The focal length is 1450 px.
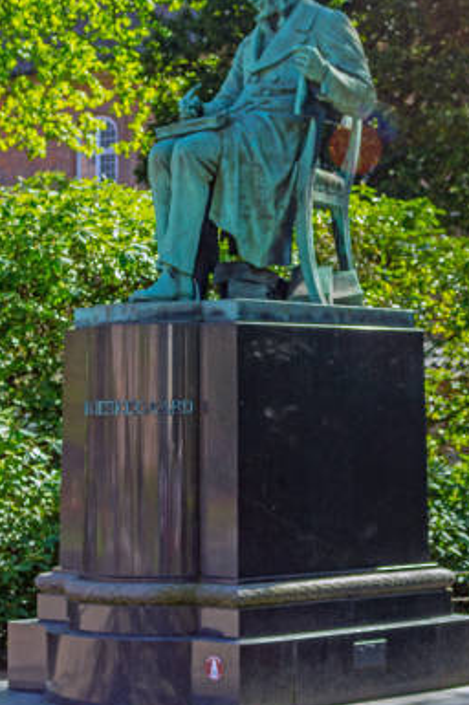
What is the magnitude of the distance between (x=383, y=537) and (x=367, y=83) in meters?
2.45

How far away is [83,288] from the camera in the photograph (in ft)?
38.1

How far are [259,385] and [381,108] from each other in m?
15.4

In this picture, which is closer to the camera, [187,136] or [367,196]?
[187,136]

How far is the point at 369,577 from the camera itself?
7218 millimetres

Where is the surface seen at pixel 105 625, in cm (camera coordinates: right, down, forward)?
(-61, 129, 688)

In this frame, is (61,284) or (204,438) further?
(61,284)

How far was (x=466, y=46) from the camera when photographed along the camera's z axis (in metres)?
21.9

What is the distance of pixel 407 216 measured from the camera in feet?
47.3

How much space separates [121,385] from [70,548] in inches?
37.8

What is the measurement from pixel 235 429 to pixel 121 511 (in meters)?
0.69

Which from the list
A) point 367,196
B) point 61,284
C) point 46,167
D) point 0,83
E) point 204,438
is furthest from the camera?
point 46,167

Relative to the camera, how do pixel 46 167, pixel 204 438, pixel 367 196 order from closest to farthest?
pixel 204 438
pixel 367 196
pixel 46 167

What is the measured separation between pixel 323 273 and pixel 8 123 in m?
15.3

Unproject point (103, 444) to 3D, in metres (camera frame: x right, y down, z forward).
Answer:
(-0.64, 0.44, 7.05)

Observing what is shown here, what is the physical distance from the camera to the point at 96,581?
22.9 ft

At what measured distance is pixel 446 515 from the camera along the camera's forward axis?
39.1 feet

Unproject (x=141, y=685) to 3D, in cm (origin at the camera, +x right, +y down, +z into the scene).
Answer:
(-42, 153, 670)

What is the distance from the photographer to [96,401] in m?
7.14

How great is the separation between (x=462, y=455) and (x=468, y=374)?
0.90 m

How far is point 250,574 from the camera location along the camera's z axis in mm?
6772

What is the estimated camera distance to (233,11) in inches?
888

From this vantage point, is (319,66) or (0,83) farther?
(0,83)
